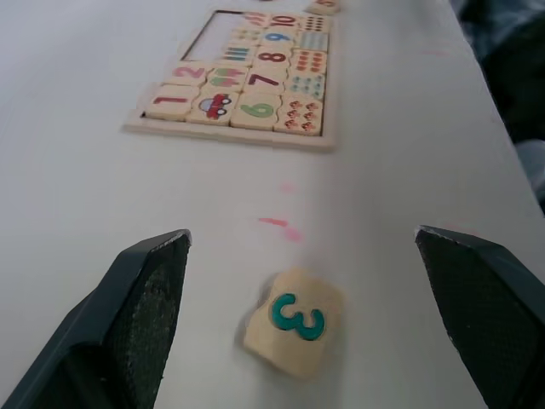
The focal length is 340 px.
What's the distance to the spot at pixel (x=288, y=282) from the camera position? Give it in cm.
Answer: Roughly 13.7cm from the viewpoint.
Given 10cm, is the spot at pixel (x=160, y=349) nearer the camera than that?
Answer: Yes
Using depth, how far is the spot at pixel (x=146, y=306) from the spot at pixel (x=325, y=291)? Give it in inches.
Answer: roughly 3.3in
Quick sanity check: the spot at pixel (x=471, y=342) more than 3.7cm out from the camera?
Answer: Yes
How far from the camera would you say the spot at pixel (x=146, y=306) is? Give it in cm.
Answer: Somewhere near 6.8cm.
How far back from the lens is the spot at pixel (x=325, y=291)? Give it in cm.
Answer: The camera is 13.6cm from the spot at pixel (x=325, y=291).
